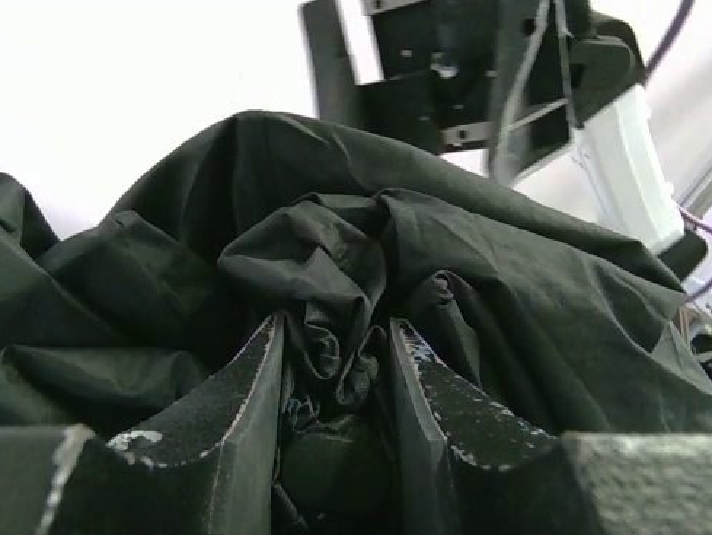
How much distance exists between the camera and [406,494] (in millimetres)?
95

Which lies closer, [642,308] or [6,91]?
[642,308]

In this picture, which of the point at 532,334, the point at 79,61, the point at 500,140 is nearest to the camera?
the point at 532,334

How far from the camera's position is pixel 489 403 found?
0.091m

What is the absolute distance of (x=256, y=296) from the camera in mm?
148

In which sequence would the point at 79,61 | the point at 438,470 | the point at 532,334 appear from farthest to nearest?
the point at 79,61, the point at 532,334, the point at 438,470

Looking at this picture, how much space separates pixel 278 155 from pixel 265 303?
4.9 centimetres

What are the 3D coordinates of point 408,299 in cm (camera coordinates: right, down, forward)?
(1.3, 0.9, 15.7)

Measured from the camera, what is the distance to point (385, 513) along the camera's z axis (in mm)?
116

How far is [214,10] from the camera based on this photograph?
29.07 inches

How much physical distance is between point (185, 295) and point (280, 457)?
6.0cm

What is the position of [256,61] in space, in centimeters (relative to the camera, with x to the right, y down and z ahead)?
(-13.5, -27.5, 76.6)

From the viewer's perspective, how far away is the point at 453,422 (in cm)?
8.2

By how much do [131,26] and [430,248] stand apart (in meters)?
0.744

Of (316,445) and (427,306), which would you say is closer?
(316,445)

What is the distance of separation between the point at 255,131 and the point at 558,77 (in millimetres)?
184

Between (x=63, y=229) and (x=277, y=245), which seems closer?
(x=277, y=245)

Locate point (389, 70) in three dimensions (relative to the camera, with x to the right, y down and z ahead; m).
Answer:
(0.017, -0.109, 0.320)

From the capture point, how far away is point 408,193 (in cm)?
16.5

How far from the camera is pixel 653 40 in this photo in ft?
2.395

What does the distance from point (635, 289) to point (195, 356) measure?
122 mm

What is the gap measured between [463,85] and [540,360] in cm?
19.4

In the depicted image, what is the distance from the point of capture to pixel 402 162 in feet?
0.562
